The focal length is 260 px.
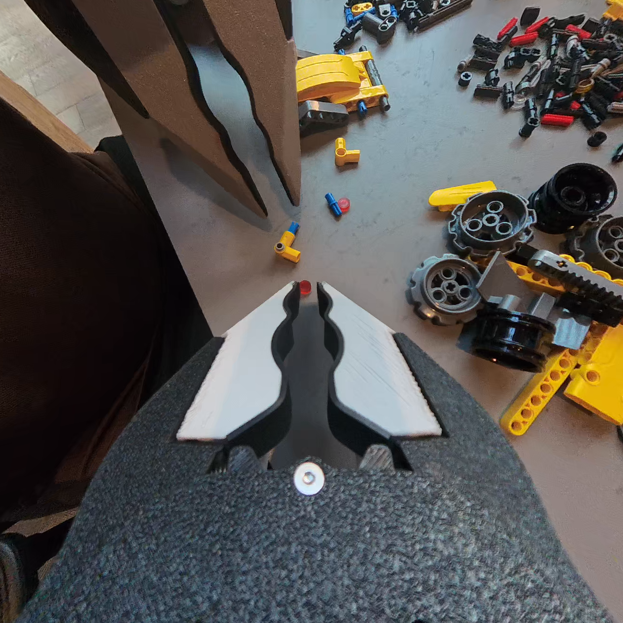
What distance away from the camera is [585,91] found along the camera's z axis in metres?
0.16

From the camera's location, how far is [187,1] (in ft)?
0.38

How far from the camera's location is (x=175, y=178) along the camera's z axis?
0.612 ft

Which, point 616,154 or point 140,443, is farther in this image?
point 616,154

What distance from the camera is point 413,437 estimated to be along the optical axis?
0.06m

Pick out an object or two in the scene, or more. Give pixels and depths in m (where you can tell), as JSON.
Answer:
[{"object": "grey tabletop", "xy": [387, 215], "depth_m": 0.164}, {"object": "small red round stud", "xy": [305, 287]}]

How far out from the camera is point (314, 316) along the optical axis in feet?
0.51

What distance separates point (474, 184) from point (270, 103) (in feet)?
0.41

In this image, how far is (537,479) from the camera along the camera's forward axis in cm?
12.8

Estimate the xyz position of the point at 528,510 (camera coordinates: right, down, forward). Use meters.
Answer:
(0.042, 0.039, 0.051)

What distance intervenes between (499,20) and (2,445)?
1.468 feet

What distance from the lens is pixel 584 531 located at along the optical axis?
0.399ft

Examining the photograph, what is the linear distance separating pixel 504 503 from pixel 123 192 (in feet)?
1.23

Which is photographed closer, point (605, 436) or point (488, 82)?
point (605, 436)

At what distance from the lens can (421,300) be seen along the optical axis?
14.2 centimetres

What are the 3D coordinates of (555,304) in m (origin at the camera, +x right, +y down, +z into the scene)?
(0.128, -0.004, 0.137)

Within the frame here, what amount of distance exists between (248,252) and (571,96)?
0.22 metres

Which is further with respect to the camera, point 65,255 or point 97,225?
point 97,225
